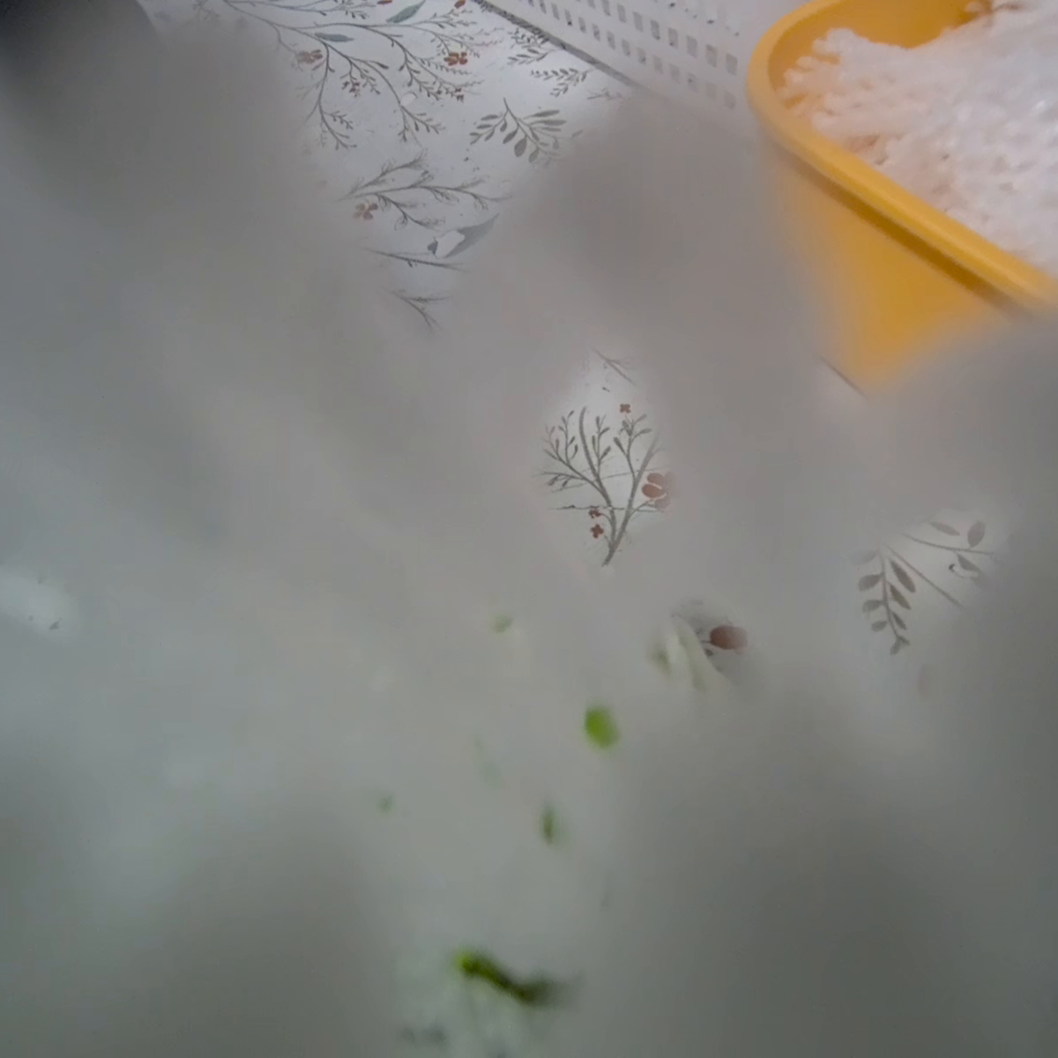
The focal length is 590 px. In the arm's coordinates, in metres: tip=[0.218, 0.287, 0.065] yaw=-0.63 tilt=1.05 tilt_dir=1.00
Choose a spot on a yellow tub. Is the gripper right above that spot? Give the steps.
Yellow tub: at (920, 280)
Going straight down, the gripper lands at: (548, 880)
Gap right in the image ≈ 0.100 m
Gap up in the image ≈ 0.119 m
Image right, in the arm's axes = (cos(yaw), sin(yaw)) = (cos(-0.63), sin(-0.63)) = (0.808, -0.589)
Image up, in the arm's axes = (-sin(yaw), cos(yaw)) = (0.589, 0.808)
Move = gap right × image right + gap up × image up = 0.100 × (0.808, -0.589) + 0.119 × (0.589, 0.808) = (0.151, 0.037) m
Target = tip + move = (0.218, 0.287) + (0.151, 0.037) = (0.369, 0.324) m
Distance to move = √(0.151² + 0.037²) = 0.155 m
Lined up (within 0.02 m)? 0.155 ≥ 0.02, so no
